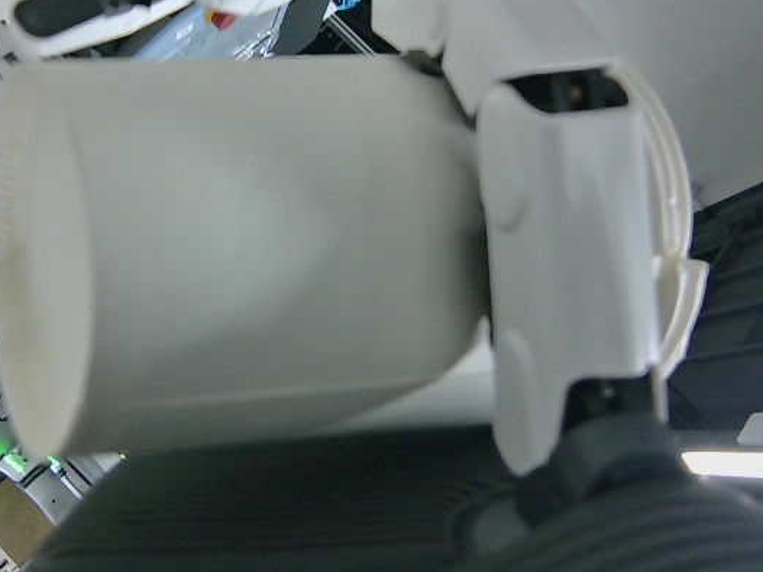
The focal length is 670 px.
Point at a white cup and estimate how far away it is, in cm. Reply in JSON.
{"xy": [235, 249], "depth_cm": 8.8}
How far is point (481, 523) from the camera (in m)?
0.084
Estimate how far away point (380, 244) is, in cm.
9.3
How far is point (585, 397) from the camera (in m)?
0.078
